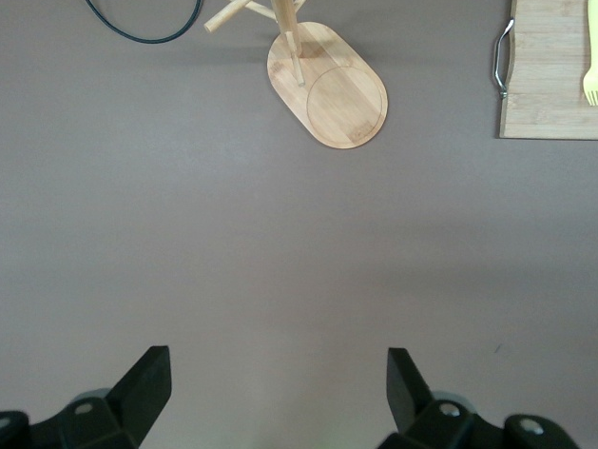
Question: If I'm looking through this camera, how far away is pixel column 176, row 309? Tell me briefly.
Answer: Measured from the camera, pixel column 176, row 309 is 26.1 in away.

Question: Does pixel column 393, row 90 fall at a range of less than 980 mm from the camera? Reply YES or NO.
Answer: YES

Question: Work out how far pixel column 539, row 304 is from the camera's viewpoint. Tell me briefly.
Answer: The distance from the camera to pixel column 539, row 304 is 24.5 in.

